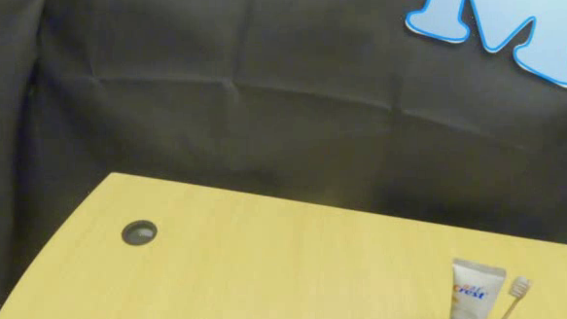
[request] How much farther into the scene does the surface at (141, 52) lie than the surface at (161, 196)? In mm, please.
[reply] Around 84 mm
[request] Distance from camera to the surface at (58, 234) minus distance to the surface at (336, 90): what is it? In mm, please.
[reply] Around -218 mm
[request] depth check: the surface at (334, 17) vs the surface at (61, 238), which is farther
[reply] The surface at (334, 17)
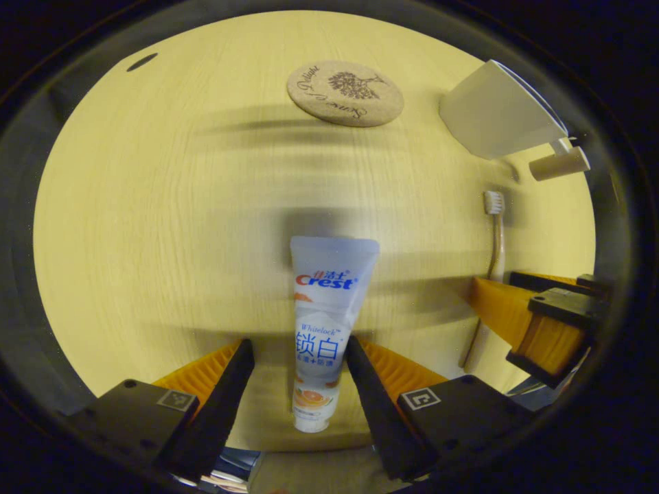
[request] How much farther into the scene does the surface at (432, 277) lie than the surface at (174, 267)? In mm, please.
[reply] Around 29 mm
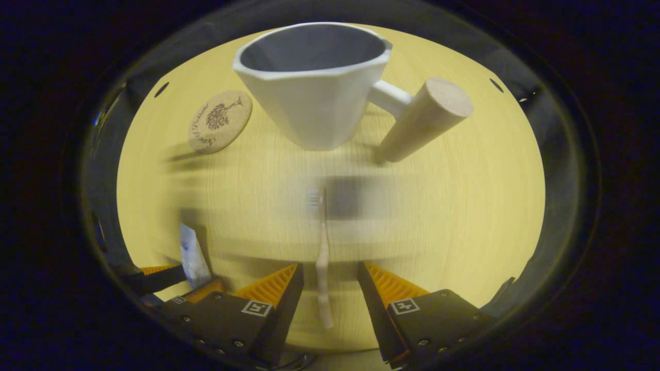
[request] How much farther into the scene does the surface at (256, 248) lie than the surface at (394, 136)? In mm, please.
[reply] Around 67 mm
